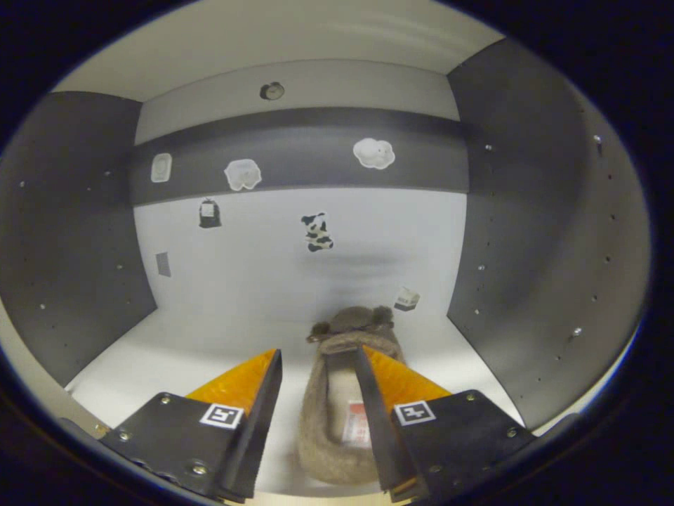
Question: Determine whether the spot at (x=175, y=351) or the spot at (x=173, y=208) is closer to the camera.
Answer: the spot at (x=175, y=351)

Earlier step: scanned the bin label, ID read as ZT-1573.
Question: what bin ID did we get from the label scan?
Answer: The bin ID was ZT-1573.

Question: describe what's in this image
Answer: A wide-angle view shows a two-fingered gripper over a fuzzy brown item with two pom-pom-like bumps, inside a white and dark grey enclosure with stickers on the back wall.

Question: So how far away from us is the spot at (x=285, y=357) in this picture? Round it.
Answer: 9in

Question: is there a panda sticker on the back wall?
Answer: Yes, there is.

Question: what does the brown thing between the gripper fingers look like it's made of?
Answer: It looks like soft, fuzzy plush fabric.

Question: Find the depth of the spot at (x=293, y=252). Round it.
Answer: 11in

